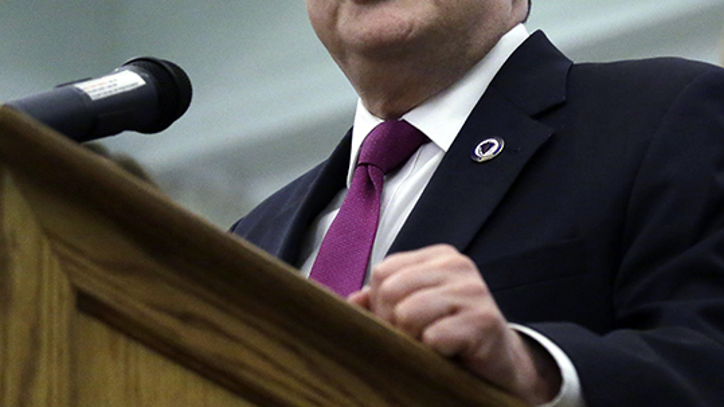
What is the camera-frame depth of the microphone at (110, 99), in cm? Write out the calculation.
Opposite edges: (6, 104), (191, 86)
True size across the line of sight ~ 17.1 cm
Apparent size = sqrt((191 - 6)**2 + (104 - 86)**2) = 186 px
Focal length ~ 3750 px
Depth = focal length * true size / apparent size = 3750 * 17.1 / 186 = 344.8 cm
